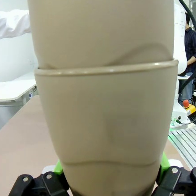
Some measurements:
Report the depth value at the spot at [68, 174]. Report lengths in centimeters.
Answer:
8.8 centimeters
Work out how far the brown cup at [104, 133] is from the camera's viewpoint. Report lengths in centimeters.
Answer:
6.7 centimeters
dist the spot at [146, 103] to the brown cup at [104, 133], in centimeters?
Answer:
2.1 centimeters
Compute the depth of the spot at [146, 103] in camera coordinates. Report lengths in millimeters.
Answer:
63 millimeters
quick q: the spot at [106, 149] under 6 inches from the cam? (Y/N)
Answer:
Y
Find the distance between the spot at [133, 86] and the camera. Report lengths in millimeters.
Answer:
59 millimeters
